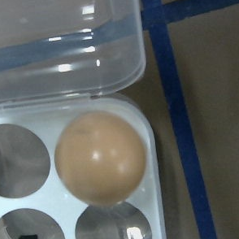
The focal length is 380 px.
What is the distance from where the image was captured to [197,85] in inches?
8.15

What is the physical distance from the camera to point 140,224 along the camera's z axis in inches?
8.65

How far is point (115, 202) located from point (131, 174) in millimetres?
16

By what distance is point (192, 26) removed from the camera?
200mm

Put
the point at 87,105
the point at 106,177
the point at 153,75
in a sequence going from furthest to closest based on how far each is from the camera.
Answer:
the point at 153,75
the point at 87,105
the point at 106,177

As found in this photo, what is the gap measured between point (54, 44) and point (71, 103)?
38 mm

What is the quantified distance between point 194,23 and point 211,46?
0.015 metres

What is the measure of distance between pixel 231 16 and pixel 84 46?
0.079 meters

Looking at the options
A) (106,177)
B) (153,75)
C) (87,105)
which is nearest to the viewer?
(106,177)

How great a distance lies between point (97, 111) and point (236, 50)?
0.084 m

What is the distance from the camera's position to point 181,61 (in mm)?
204

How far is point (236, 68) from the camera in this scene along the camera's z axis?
0.204 metres

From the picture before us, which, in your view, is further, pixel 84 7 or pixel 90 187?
pixel 84 7

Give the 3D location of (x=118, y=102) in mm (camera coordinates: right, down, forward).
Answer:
(-1, -8, 182)

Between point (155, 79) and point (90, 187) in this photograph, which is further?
point (155, 79)

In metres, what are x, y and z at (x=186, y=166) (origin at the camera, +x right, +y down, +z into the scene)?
(0.039, 0.027, 0.217)

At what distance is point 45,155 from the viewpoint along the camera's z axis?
210 millimetres

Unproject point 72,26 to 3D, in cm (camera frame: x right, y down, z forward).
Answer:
(-2.5, -5.0, 20.1)

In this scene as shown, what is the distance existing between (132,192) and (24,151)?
0.077m

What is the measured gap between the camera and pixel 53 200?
0.196m

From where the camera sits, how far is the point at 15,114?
18.9 cm

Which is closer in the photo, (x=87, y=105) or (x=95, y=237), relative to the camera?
(x=87, y=105)

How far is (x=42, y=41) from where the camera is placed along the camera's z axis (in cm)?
20.3
